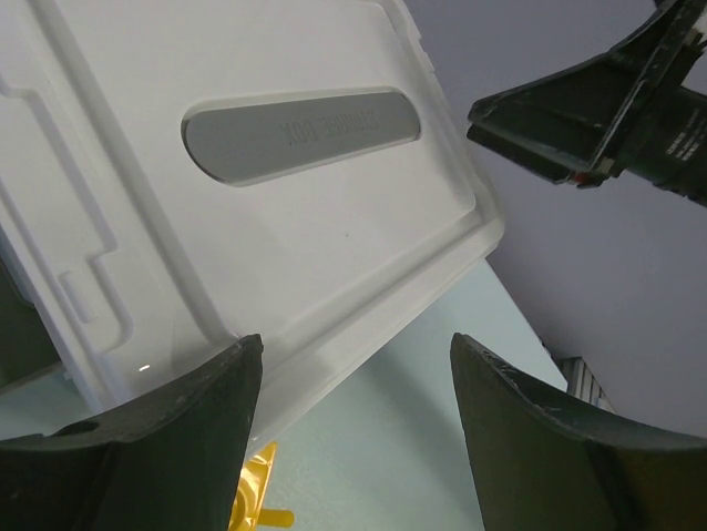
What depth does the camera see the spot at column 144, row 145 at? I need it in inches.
5.8 in
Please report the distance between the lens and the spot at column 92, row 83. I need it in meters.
0.140 m
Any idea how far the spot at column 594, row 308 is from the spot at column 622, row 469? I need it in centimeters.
68.0 cm
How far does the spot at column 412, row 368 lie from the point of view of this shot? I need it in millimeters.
426 mm
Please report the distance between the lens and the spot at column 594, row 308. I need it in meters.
0.644 m
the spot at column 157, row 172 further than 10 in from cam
no
